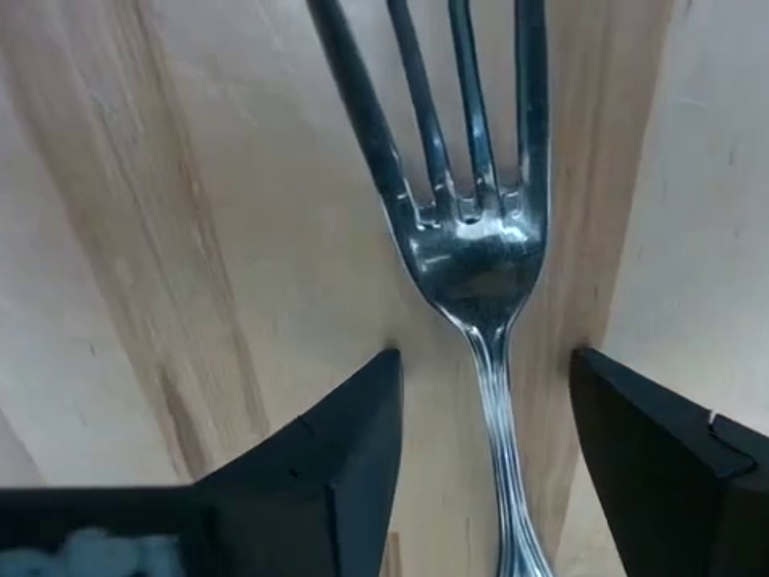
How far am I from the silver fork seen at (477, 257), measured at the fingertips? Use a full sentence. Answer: Right now, the silver fork seen at (477, 257) is 3.0 centimeters from the gripper tips.
